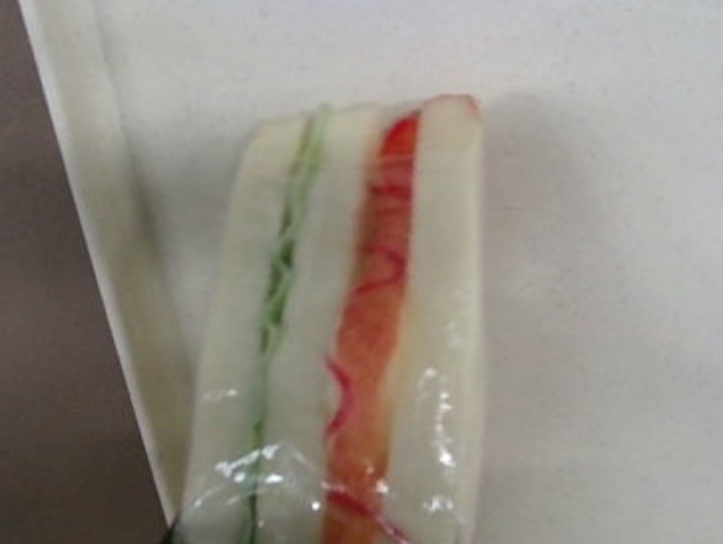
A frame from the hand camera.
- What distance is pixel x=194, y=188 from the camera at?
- 19 cm
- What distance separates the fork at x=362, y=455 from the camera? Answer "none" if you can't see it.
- none
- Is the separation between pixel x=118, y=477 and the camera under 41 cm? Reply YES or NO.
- YES
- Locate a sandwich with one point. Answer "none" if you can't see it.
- x=339, y=405
